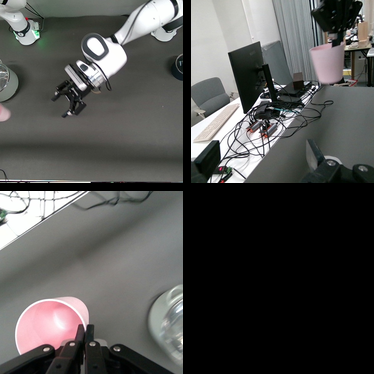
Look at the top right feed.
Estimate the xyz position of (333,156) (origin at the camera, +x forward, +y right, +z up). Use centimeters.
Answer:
(59.6, 20.4, -25.7)

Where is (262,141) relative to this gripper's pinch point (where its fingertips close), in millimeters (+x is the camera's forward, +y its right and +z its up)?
(583, -80, -190)

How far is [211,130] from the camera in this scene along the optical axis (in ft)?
2.99

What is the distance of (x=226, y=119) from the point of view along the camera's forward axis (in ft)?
3.40

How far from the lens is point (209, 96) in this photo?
1.86 m

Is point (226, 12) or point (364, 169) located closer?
point (364, 169)

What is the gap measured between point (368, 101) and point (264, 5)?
2043mm

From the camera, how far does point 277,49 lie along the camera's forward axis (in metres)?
2.51

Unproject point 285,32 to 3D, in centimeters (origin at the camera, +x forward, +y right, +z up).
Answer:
(248.4, 3.9, 99.2)

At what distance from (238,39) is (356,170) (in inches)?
98.33

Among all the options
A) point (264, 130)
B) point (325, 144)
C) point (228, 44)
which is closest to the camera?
point (325, 144)

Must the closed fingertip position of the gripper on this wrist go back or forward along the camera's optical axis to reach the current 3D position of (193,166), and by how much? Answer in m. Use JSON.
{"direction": "back", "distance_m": 0.061}

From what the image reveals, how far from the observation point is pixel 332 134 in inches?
27.86

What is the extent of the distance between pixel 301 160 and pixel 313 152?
536 millimetres

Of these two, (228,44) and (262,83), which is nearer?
(262,83)

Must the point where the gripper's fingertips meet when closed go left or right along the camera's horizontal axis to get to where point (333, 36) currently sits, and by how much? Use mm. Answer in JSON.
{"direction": "right", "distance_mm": 158}

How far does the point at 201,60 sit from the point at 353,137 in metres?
2.25

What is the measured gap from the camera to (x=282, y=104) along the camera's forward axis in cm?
95.8

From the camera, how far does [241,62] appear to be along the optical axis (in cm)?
73.5

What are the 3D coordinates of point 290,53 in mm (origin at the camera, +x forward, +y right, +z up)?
(2574, 138, 656)

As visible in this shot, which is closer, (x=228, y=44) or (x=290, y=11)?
(x=290, y=11)

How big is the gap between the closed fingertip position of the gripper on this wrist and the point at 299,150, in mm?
538

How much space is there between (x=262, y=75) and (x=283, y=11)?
175.0cm

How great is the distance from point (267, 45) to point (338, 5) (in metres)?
2.00

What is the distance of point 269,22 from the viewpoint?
92.19 inches

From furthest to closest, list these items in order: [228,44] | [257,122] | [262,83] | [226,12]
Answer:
[228,44] > [226,12] > [262,83] > [257,122]

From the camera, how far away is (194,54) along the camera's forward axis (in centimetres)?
207.0
